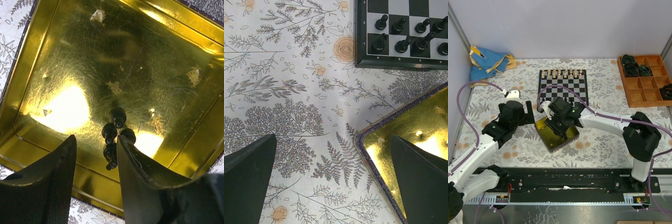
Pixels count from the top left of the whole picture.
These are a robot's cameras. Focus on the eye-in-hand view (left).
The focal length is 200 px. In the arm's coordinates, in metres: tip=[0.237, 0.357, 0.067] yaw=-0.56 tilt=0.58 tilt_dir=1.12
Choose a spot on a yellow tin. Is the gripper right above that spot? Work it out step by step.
Yellow tin: at (38, 56)
Where the gripper would land: (101, 115)
Gap right in the picture ~ -0.060 m
Gap up in the picture ~ 0.058 m
Picture right, in the arm's axes = (cos(yaw), sin(yaw)) = (cos(-0.56), sin(-0.56)) = (0.847, -0.531)
Picture up, in the arm's axes = (-sin(yaw), cos(yaw)) = (0.531, 0.847)
Move = gap right * picture right + gap up * picture up = -0.060 * (0.847, -0.531) + 0.058 * (0.531, 0.847) = (-0.020, 0.081) m
Goal = tip + move = (0.237, 0.357) + (-0.020, 0.081) = (0.217, 0.438) m
Distance to move = sqrt((-0.020)**2 + 0.081**2) = 0.083 m
Lined up (within 0.02 m)? 0.083 >= 0.02, so no
